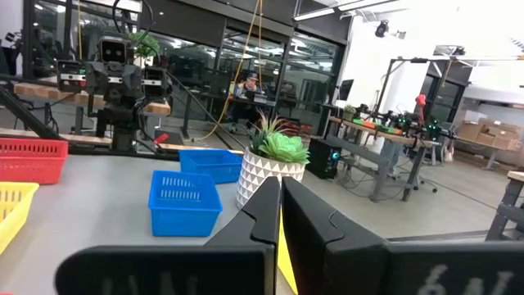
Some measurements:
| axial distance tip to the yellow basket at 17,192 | 8.7 in |
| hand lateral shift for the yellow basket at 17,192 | Left by 13.5 in |
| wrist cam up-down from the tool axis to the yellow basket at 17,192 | Down by 5.1 in |
